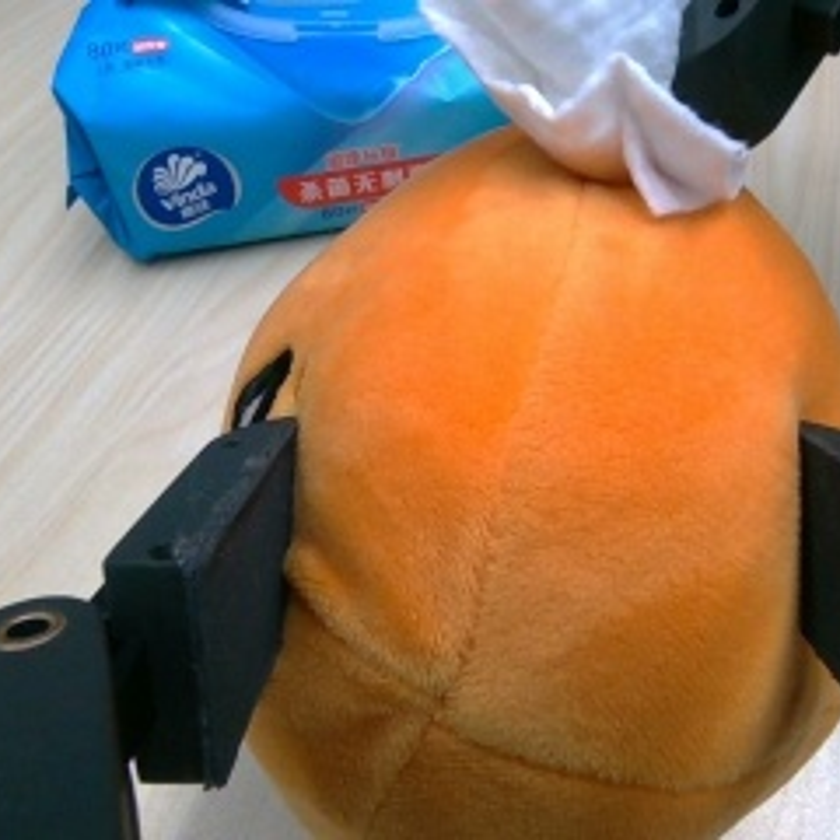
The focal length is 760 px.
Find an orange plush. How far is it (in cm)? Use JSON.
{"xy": [554, 680], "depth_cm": 7.2}
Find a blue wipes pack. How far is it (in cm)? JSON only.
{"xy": [260, 110], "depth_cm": 24.8}
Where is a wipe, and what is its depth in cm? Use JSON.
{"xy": [568, 61], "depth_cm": 9.5}
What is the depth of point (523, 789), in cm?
7.3
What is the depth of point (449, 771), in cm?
7.3
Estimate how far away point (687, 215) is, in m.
0.086
